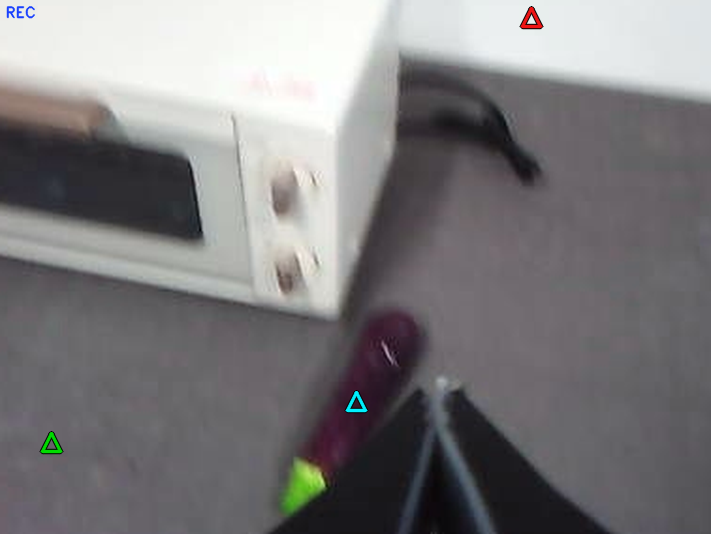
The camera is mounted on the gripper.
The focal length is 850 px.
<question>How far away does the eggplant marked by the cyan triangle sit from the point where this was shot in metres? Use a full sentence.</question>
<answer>The z-distance from the camera to the eggplant marked by the cyan triangle is 0.582 meters.</answer>
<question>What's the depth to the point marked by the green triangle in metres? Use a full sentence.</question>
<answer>The distance from the camera to the point marked by the green triangle is 0.594 meters.</answer>
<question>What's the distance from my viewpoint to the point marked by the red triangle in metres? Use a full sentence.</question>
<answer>The point marked by the red triangle has a depth from the camera of 0.868 meters.</answer>
